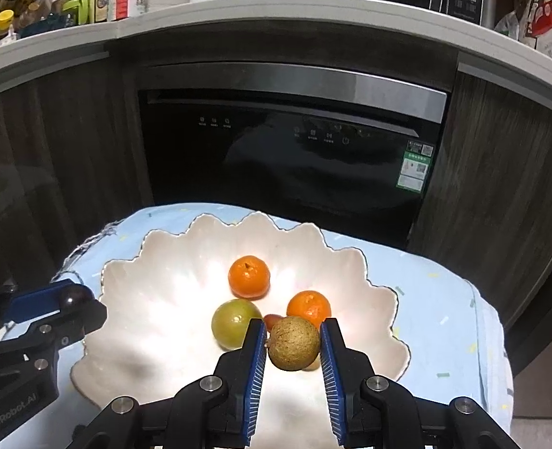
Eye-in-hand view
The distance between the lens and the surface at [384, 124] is 42 cm.
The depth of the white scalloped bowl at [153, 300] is 29 cm.
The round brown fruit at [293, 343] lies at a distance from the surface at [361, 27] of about 43 cm.
